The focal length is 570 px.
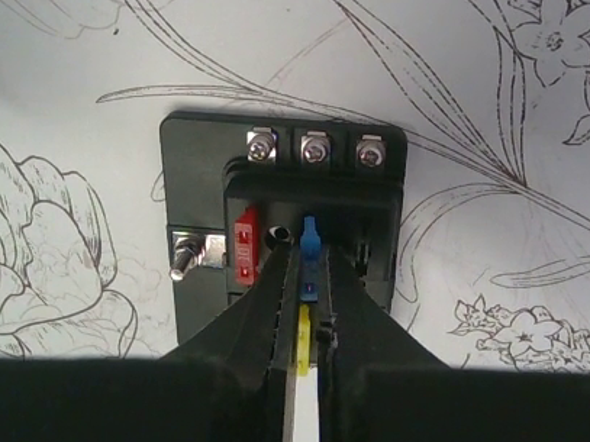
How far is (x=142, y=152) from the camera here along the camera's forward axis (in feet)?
0.57

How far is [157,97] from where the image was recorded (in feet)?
0.54

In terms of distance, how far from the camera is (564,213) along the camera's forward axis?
16.2 cm

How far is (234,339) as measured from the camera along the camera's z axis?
8.6 centimetres

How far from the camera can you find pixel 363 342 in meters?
0.09

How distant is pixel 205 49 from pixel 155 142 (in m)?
0.03

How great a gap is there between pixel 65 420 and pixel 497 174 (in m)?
0.15

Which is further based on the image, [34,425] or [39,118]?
[39,118]

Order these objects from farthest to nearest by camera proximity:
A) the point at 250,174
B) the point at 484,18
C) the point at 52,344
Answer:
the point at 52,344 > the point at 250,174 > the point at 484,18

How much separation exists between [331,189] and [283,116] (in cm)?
2.5

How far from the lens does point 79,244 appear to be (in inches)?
7.59

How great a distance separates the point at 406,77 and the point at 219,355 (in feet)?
0.33

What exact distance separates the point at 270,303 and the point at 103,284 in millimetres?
115

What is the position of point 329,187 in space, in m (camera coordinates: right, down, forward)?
(0.010, -0.009, 0.157)

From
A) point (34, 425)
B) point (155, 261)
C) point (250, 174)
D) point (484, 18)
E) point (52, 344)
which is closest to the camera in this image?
point (34, 425)

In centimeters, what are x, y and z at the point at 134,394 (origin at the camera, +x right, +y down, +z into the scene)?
(-0.9, 1.0, 3.4)

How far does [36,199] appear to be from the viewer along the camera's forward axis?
0.19m

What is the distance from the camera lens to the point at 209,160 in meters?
0.17

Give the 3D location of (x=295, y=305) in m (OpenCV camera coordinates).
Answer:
(0.000, 0.015, 0.102)

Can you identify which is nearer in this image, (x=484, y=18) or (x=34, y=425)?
(x=34, y=425)

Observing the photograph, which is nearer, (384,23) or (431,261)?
(384,23)

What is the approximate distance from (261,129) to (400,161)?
0.132 ft

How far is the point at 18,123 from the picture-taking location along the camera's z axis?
0.17 m
